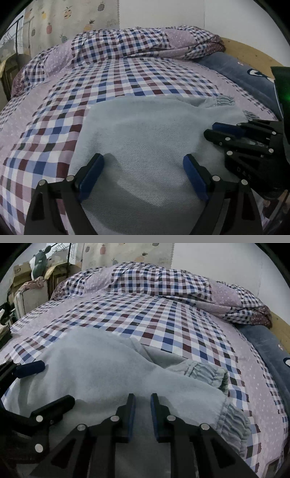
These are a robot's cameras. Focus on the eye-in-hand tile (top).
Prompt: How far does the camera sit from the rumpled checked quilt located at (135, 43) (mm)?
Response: 549mm

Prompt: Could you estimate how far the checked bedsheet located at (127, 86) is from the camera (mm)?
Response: 308mm

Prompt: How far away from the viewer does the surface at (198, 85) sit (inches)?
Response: 14.3in

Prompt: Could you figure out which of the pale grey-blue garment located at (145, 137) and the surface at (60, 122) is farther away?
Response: The surface at (60, 122)

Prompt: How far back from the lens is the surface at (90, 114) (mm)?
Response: 159mm

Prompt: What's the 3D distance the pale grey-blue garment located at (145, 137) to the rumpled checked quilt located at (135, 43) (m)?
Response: 0.667m

